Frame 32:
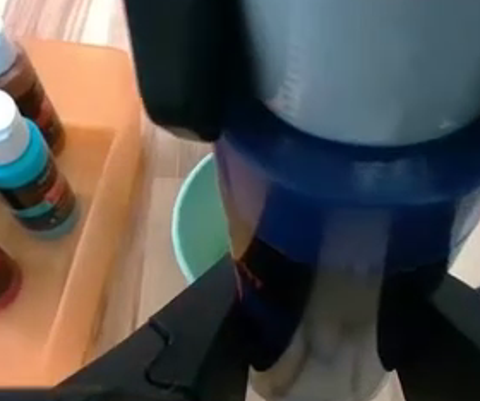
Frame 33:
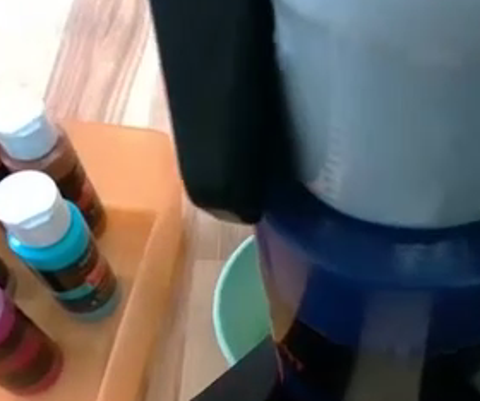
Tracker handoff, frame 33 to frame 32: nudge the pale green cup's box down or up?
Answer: up
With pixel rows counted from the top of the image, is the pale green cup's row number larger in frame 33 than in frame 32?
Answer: yes
